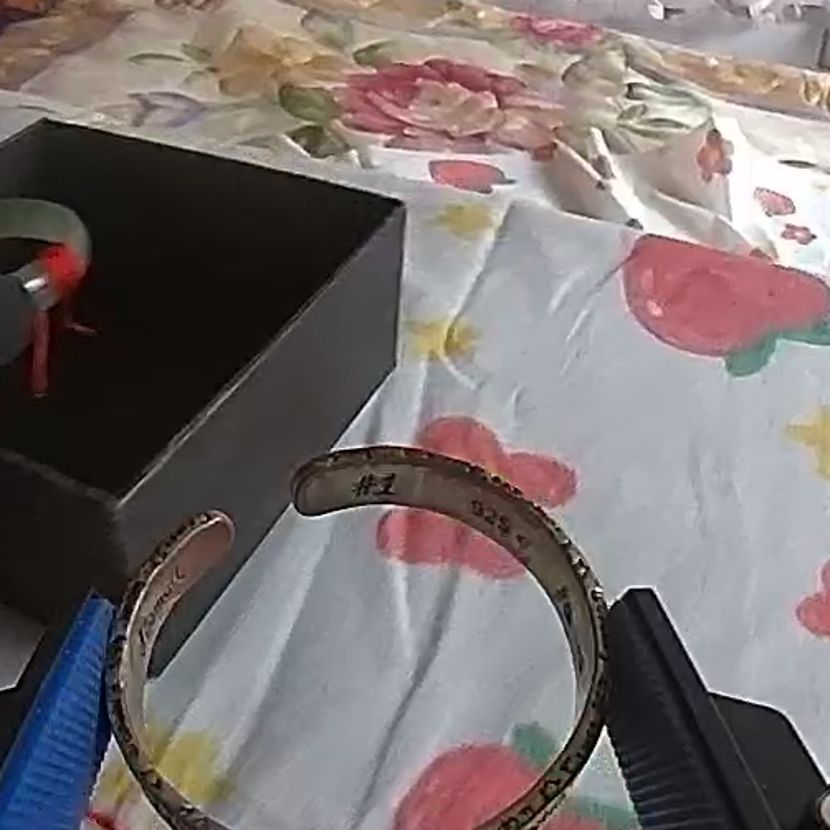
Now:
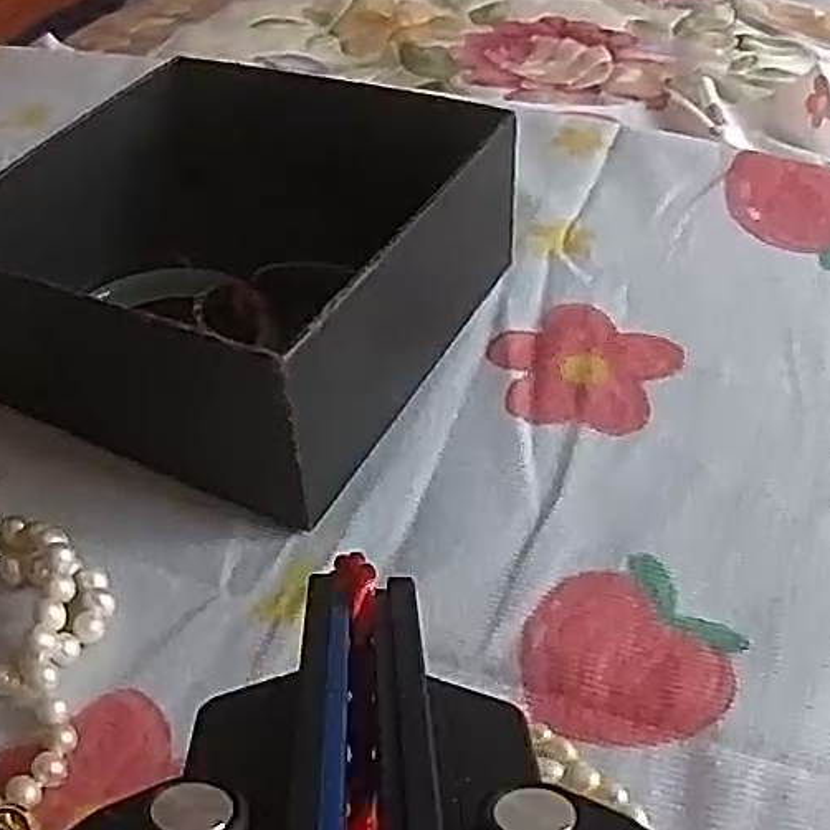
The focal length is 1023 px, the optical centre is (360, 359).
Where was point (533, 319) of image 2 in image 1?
[410, 434]
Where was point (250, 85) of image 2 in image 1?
[117, 156]
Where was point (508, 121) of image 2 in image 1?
[396, 213]
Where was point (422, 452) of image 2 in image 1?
[285, 594]
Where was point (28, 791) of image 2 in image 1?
out of view
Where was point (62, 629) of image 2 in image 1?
out of view
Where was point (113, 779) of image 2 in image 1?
out of view
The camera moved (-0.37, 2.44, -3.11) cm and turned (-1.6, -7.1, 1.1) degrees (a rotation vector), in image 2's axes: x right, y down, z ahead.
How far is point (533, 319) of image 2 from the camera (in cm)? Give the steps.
Match in image 1: (410, 434)
Lens distortion: small
Corrected for the turn = (410, 434) rotated by (1.6, 7.1, -1.1) degrees = (540, 404)
Shift in y = 404 - 319 = 85 px
Pixels from centre = 404 - 359 = 45 px
Depth = (focal length * move down - pixels from centre * move ahead) / shift = (1023 * 2.44 - 45 * (-3.11)) / 85 = (2496.12 - (-139.95)) / 85 = 2636.07 / 85 = 31.0 cm
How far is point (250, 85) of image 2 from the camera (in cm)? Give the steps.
Match in image 1: (117, 156)
Lens distortion: too large to triangulate
Estimated depth: about 33.2 cm
